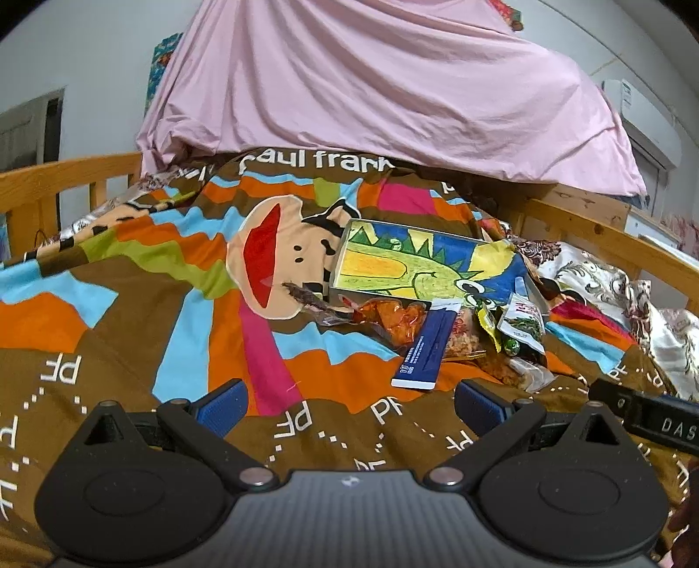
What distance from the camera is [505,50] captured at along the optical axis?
628mm

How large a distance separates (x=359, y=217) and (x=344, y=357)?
402 mm

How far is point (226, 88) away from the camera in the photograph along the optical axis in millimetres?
771

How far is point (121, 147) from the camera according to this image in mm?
884

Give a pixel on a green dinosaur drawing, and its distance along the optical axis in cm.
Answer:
[420,267], 58.0 cm

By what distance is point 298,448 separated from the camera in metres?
0.205

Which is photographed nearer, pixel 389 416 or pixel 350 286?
pixel 389 416

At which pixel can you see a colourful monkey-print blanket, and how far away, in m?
[131, 284], 0.290 m

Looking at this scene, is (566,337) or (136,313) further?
(566,337)

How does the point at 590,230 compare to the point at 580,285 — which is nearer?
the point at 580,285

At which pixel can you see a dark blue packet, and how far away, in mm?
[426,350], 340 mm

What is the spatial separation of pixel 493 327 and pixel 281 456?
0.266 meters

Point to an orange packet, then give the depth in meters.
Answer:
(393,319), 0.369 meters

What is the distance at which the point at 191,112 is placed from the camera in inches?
27.25

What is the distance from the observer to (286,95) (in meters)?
0.766

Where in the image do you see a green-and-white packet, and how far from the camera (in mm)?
[522, 323], 352 mm

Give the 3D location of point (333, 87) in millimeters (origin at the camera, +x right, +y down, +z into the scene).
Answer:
(-53, -605, 755)

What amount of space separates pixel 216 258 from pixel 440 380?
347 mm

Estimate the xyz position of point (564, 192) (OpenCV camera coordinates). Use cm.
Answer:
(57.1, -30.1, 69.8)

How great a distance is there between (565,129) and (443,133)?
0.382m

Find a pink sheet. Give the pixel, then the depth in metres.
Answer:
(371,96), 0.750 metres

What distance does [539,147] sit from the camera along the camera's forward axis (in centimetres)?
71.2

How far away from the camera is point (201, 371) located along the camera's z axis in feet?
0.858
